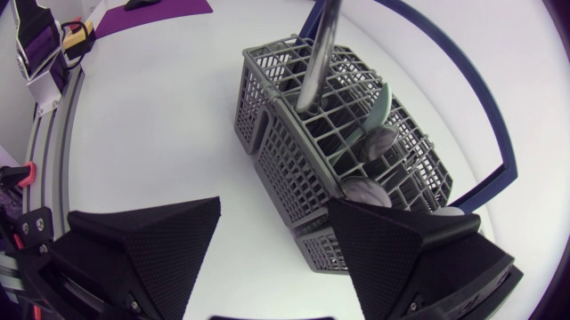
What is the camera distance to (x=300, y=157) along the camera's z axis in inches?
5.66

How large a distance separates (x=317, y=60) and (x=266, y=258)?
0.19m

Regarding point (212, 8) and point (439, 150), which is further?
point (212, 8)

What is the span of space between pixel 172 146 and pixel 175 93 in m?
0.09

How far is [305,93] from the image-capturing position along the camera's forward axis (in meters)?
0.14

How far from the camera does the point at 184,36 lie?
1.162ft

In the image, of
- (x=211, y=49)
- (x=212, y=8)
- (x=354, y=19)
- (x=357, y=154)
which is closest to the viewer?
(x=357, y=154)

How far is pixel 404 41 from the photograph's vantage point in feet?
1.72

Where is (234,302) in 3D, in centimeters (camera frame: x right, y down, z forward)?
(-4.3, 15.6, 16.0)

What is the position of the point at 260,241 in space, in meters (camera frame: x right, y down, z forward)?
(-0.018, 0.099, 0.202)

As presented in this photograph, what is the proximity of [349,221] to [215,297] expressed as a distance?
169 millimetres

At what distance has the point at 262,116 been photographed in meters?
0.18

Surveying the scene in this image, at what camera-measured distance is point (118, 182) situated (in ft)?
0.61

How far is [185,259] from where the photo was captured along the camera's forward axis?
65 mm

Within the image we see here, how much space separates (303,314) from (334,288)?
48 mm

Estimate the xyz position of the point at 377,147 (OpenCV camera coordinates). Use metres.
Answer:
(0.062, -0.002, 0.114)

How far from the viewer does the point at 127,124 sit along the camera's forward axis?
225 mm

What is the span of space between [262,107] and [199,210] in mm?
114

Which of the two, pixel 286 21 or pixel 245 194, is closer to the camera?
pixel 245 194

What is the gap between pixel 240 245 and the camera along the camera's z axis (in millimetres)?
195

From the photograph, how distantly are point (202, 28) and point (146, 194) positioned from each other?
379mm

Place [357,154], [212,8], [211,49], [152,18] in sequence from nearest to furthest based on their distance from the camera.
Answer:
[357,154] < [211,49] < [152,18] < [212,8]

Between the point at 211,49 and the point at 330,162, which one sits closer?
the point at 330,162
